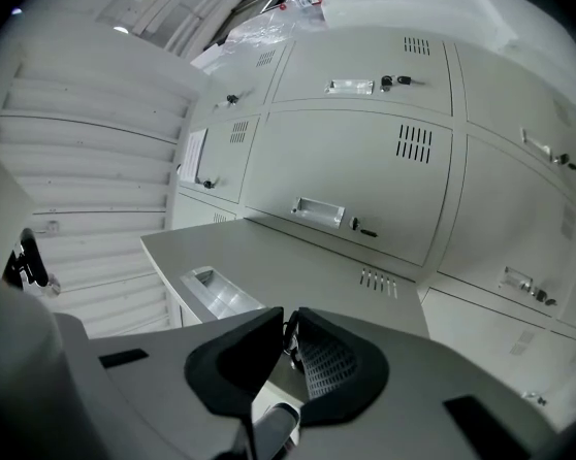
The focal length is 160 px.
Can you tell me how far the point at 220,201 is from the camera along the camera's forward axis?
466 millimetres

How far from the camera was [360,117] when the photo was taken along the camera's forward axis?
25.4 cm

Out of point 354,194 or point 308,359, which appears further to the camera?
point 354,194

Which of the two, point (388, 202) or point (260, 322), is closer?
point (260, 322)

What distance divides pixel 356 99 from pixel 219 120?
45.9cm

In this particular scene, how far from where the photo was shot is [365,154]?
25.7 cm

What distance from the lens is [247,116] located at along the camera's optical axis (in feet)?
1.321

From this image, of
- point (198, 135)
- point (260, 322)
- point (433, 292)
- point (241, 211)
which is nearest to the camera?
point (260, 322)

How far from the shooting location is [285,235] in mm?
347

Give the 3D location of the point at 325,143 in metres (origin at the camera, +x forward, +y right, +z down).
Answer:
(0.294, 0.077, -0.178)

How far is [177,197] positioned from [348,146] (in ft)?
2.386

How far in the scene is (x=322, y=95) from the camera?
28.9cm

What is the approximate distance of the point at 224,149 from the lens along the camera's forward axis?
453 mm

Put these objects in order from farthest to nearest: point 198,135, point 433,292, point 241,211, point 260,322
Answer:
point 198,135
point 241,211
point 433,292
point 260,322

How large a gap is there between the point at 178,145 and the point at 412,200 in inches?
76.68

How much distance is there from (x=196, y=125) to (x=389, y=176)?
74.3 cm

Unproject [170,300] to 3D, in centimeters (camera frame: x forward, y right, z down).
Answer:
(157.7, -145.3, 86.3)

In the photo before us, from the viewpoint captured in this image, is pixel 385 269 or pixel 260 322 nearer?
pixel 260 322

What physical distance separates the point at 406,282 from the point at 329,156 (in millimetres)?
277

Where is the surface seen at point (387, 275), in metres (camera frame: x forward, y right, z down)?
(0.239, 0.174, 0.080)

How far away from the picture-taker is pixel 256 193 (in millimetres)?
389

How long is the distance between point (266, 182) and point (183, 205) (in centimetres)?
45.9

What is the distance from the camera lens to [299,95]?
316 millimetres
